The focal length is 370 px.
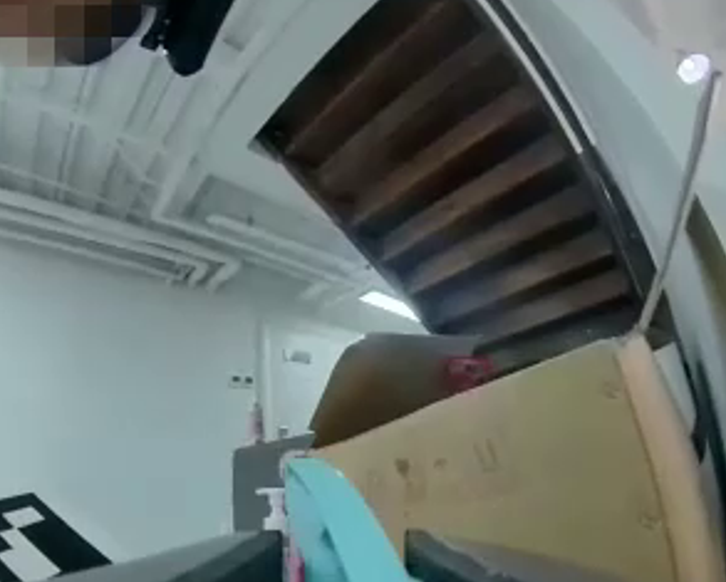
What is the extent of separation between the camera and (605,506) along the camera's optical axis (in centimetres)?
27.2

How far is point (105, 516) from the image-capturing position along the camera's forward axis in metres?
1.655

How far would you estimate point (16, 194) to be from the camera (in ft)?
5.608

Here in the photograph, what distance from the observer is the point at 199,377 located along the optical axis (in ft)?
8.095

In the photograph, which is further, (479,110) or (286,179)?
(286,179)

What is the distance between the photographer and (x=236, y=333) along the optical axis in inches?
111.19

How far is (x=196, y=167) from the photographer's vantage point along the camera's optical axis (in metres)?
1.898

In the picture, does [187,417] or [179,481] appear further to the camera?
[187,417]

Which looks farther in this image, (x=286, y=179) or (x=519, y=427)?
(x=286, y=179)

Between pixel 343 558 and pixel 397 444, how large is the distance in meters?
0.387

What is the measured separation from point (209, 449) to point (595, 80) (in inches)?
107.32

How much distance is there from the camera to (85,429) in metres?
1.809

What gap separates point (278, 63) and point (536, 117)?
3.672 feet

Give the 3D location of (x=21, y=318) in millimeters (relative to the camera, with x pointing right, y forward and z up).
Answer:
(-2103, 1805, -89)

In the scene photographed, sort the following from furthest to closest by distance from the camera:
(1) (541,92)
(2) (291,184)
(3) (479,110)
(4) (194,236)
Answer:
1. (4) (194,236)
2. (2) (291,184)
3. (3) (479,110)
4. (1) (541,92)

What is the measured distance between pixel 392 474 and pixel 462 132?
1658mm

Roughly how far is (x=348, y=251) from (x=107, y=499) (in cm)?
236.8

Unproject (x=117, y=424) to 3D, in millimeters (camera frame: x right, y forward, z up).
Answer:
(-1533, 1954, -793)

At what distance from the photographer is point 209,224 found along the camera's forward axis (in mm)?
2274

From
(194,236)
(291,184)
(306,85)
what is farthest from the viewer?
(194,236)

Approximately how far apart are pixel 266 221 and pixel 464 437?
2.414 m

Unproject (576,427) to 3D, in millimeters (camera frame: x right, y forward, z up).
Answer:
(198, 305, -119)

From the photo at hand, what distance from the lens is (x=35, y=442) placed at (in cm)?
158.3
